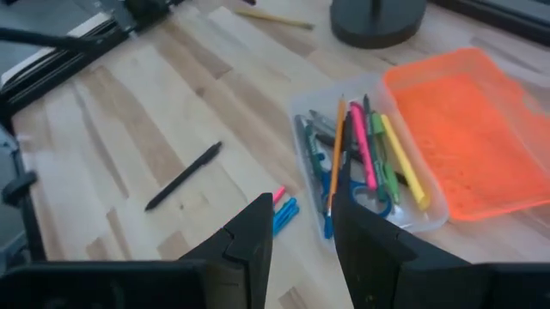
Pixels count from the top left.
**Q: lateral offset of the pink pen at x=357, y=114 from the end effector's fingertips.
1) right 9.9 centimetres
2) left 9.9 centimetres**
1

